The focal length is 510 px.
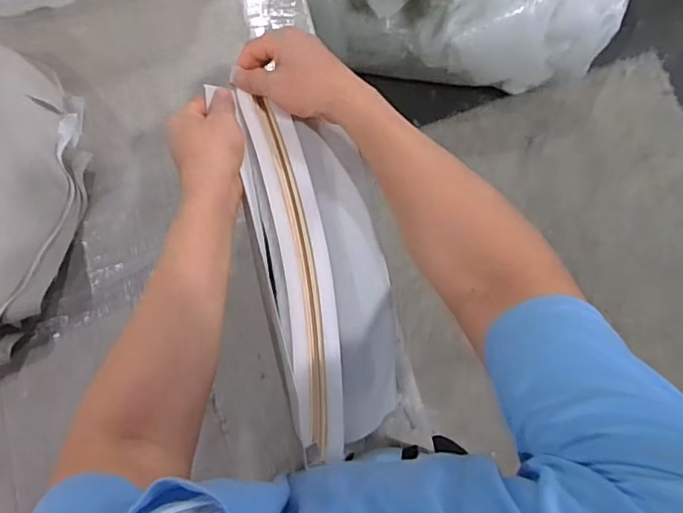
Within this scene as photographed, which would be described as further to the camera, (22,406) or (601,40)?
(601,40)

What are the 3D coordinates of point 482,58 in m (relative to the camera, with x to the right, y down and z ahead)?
(0.344, -0.488, 1.293)

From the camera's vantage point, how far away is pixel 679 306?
1447 mm

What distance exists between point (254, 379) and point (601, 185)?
1.262 m

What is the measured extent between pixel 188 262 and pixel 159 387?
10.3 cm

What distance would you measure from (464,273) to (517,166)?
1.204m

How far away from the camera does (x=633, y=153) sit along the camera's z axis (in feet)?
4.978

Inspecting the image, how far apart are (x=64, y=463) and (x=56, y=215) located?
44.0cm

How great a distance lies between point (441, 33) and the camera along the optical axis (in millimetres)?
1247

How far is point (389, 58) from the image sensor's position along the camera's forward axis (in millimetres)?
1350

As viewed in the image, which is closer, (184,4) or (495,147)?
(184,4)

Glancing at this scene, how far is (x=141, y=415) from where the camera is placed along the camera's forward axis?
386 millimetres

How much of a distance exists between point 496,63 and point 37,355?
1.193 meters

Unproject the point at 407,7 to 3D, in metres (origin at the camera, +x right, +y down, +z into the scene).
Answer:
(0.162, -0.621, 1.299)

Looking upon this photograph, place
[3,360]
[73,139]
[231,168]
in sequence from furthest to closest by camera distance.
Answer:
[73,139], [3,360], [231,168]

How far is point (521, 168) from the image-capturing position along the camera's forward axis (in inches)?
60.25

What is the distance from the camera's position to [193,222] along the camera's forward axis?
430 millimetres

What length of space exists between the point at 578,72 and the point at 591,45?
4.96 inches

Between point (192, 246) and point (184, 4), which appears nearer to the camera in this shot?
point (192, 246)

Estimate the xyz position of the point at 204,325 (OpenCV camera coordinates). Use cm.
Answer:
(-11.7, 5.9, 43.0)

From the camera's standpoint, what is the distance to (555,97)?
1.550 m

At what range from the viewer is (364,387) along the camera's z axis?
20.60 inches

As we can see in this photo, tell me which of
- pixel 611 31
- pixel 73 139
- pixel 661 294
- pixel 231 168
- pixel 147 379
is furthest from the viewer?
pixel 661 294
